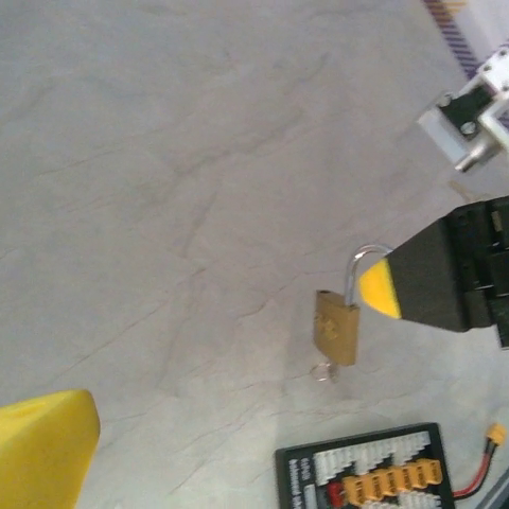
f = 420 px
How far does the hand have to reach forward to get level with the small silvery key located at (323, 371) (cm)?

18.9 centimeters.

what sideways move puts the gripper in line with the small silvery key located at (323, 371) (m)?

Right by 0.016 meters.

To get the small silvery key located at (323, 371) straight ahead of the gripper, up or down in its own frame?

Down.

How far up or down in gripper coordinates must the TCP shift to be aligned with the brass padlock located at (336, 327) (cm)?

Down by 9.2 centimeters.

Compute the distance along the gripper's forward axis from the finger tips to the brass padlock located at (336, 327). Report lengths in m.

0.161 meters.

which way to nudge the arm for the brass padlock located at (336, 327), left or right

Right.

